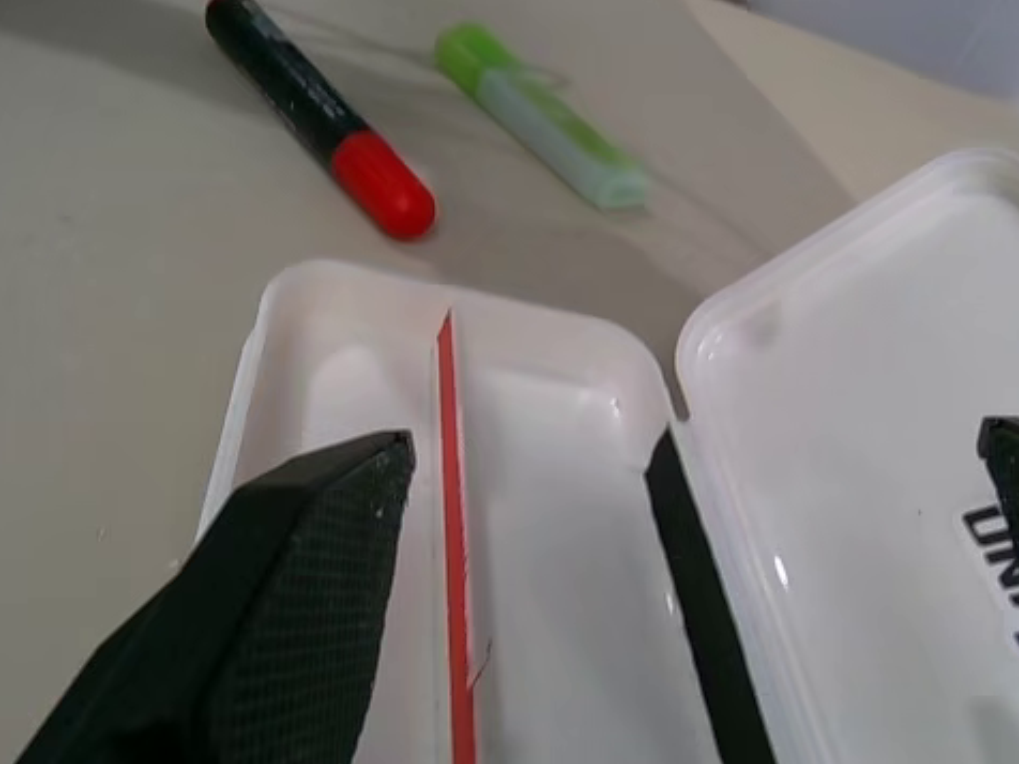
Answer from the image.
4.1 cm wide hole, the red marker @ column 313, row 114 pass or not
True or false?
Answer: true
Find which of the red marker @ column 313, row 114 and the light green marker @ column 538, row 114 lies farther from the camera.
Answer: the light green marker
